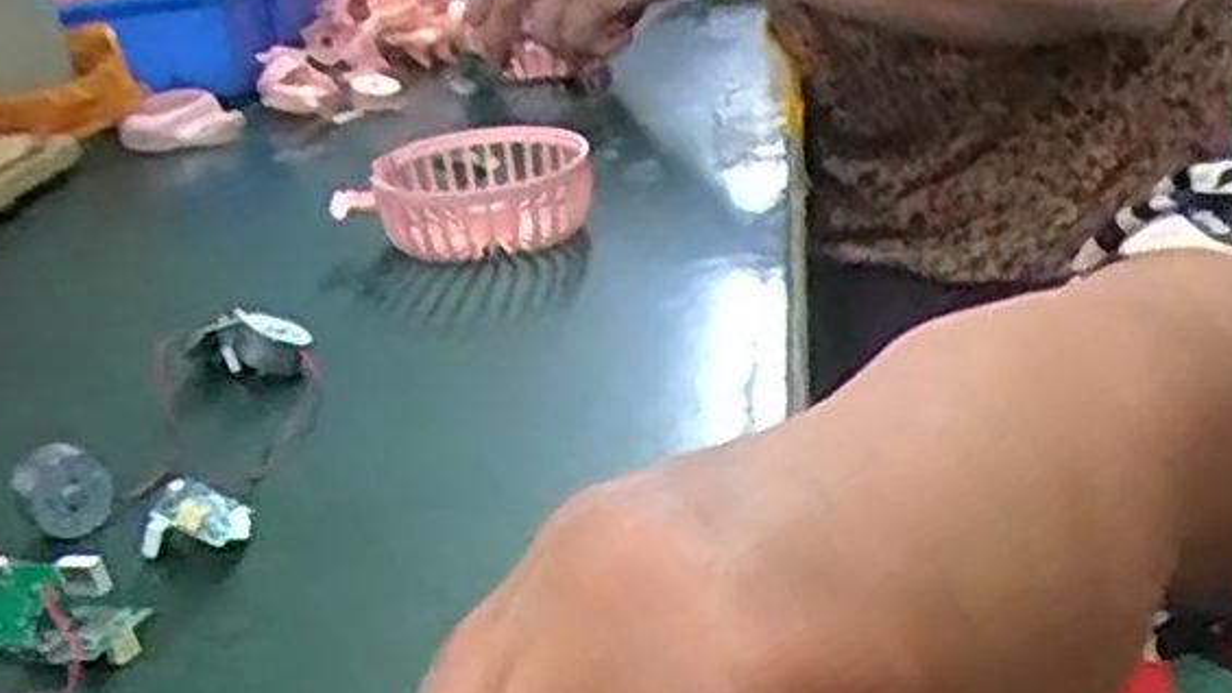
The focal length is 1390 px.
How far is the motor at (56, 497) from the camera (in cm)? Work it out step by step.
Endpoints: (11, 488), (115, 488)
Physical span ~ 2.8 cm
Apparent span = 115 - 11 = 104 px
Distance from the camera = focal length * physical span / apparent span = 1390 * 2.8 / 104 = 37.4 cm
